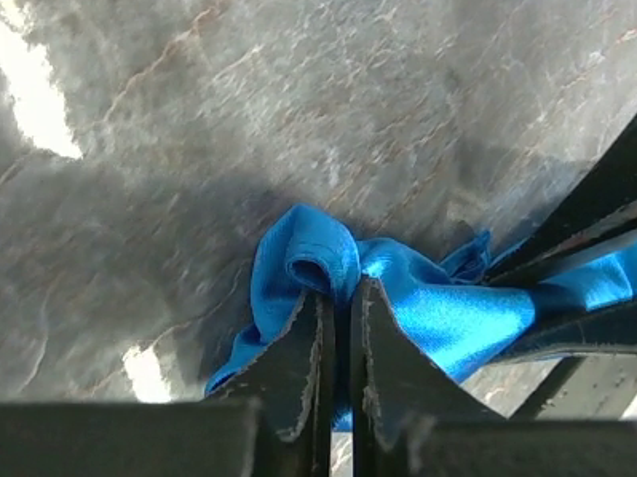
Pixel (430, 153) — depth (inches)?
7.4in.
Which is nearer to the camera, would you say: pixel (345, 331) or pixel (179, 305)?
Pixel (345, 331).
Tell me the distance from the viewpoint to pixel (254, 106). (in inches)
5.4in.
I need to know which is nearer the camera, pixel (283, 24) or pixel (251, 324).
Pixel (283, 24).
